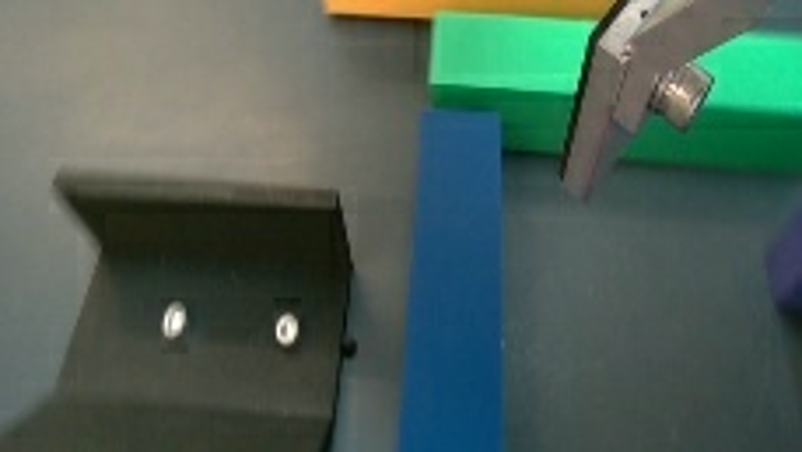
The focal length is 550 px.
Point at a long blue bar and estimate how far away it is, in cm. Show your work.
Position in the image: (450, 348)
Opposite edges: (408, 357), (502, 357)
Size in the image = 502 - 408 = 94 px
Physical size ≈ 3.5 cm
Depth = focal length · physical size / size in the image = 550 · 3.5 / 94 = 20.5 cm
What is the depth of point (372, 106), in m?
0.30
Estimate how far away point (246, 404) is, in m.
0.23
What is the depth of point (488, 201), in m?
0.23
